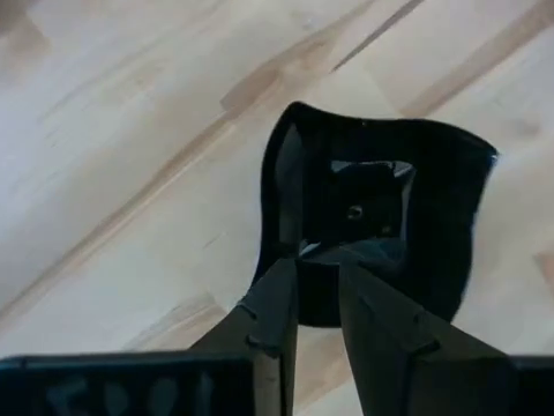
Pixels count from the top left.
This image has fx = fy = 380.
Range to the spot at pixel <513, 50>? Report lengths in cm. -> Roughly 16.8cm.
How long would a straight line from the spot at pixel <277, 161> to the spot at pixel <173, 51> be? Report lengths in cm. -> Roughly 7.1cm.
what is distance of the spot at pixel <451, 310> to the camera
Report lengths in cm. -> Roughly 18.5cm.
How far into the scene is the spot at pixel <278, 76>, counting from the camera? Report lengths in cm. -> Roughly 17.6cm.
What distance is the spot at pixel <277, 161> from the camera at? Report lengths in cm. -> Roughly 18.0cm.
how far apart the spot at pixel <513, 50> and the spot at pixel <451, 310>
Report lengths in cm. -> Roughly 12.7cm.
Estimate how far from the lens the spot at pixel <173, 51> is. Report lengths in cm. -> Roughly 17.7cm.
